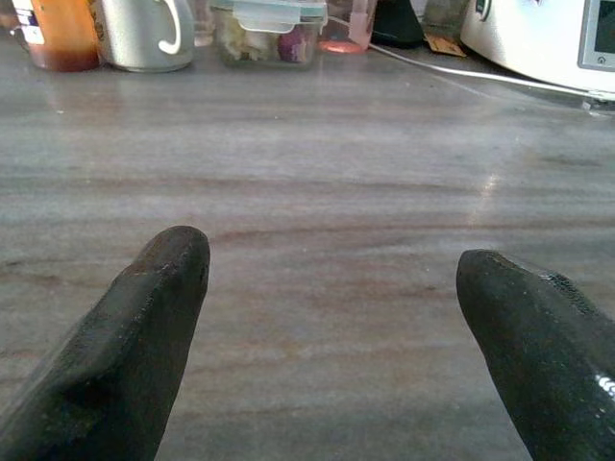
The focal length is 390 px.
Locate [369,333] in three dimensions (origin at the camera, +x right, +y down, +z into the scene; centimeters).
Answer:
(2.0, 3.6, 13.4)

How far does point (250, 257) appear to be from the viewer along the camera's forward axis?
0.159m

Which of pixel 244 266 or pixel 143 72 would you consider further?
pixel 143 72

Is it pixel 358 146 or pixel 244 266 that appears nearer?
pixel 244 266

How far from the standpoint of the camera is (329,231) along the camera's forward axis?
0.177 metres

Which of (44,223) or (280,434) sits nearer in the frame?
(280,434)

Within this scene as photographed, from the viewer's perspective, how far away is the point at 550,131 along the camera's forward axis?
31.8 centimetres

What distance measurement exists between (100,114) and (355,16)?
0.336 metres

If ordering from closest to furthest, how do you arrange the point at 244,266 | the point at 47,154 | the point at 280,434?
the point at 280,434, the point at 244,266, the point at 47,154

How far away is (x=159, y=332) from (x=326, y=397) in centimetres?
6.3

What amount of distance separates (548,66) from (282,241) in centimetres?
35.7

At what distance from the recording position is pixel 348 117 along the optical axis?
11.59 inches

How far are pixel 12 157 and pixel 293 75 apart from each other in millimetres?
243

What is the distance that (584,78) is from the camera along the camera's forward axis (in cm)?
37.0

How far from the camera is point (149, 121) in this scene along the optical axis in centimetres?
25.6

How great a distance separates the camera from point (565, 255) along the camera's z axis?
18.1 cm

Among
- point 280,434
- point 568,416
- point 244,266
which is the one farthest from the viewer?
point 244,266

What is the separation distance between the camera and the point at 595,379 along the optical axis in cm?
5.6

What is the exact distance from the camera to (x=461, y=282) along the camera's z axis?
0.099m

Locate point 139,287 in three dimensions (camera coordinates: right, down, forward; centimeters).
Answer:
(-3.1, 1.1, 7.0)

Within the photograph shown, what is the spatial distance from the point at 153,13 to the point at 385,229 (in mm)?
273

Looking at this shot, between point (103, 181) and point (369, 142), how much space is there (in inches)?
6.37

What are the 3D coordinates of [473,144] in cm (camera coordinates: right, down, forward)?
(11.7, -6.1, 27.7)
